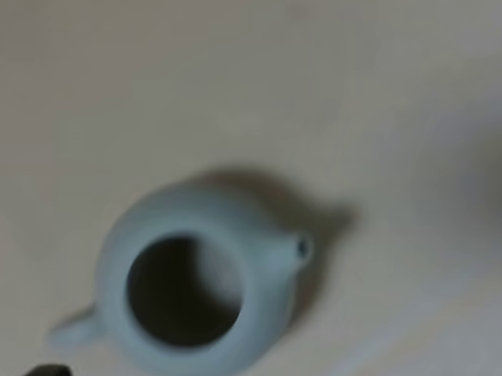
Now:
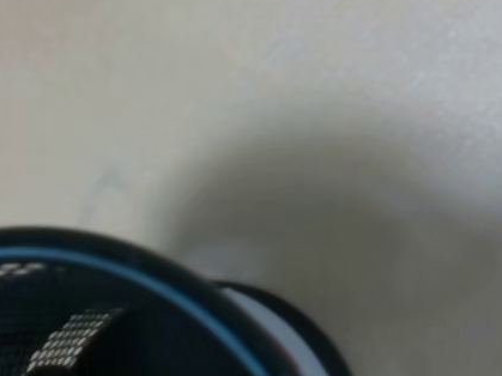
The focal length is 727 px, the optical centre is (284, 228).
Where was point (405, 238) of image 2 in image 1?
out of view
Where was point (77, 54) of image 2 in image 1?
out of view
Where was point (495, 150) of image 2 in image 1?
out of view
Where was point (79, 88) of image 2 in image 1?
out of view
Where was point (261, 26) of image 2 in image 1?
out of view
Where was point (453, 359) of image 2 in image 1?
out of view
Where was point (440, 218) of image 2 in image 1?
out of view
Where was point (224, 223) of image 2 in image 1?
out of view
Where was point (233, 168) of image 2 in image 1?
out of view
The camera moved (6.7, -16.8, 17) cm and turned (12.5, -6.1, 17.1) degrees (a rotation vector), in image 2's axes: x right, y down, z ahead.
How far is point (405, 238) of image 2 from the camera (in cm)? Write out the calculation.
Same point in image 1: out of view, so can't triangulate
Depth ≈ 19.2 cm
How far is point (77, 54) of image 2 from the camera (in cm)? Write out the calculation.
Same point in image 1: out of view, so can't triangulate
Depth ≈ 21.3 cm
